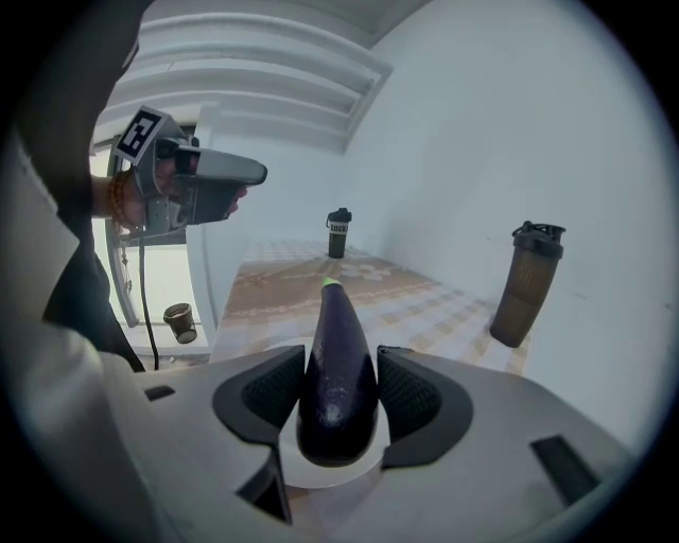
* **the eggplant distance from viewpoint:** 10 centimetres
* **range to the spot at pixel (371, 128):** 77 centimetres
